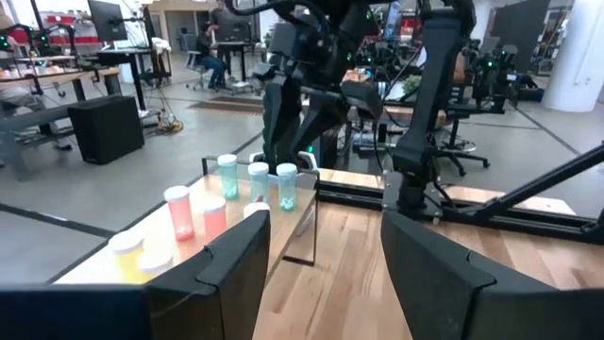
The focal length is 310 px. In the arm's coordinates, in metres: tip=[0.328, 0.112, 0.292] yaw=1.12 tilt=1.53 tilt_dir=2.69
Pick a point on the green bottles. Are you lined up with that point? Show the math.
Green bottles: pixel (259, 179)
Where the gripper would land, going straight down: below the image
Offset right in the image ≈ -0.072 m
Offset up in the image ≈ 0.280 m
Image right, in the arm's axes = (cos(yaw), sin(yaw)) = (cos(1.12), sin(1.12)) = (0.436, 0.900)
Image up, in the arm's axes = (-sin(yaw), cos(yaw)) = (-0.900, 0.436)
Move = offset right × image right + offset up × image up = -0.072 × (0.436, 0.900) + 0.280 × (-0.900, 0.436) = (-0.283, 0.057) m
Target = tip + move = (0.328, 0.112) + (-0.283, 0.057) = (0.045, 0.169) m
Distance to move = √((-0.283)² + 0.057²) = 0.289 m
Lined up (within 0.02 m)? 0.289 ≥ 0.02, so no
